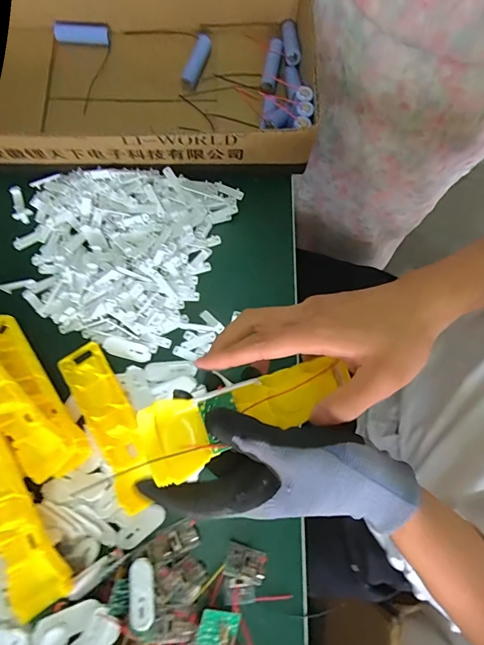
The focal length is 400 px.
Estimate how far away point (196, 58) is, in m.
0.470
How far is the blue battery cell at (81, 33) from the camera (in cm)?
48.4
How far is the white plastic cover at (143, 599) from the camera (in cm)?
33.8
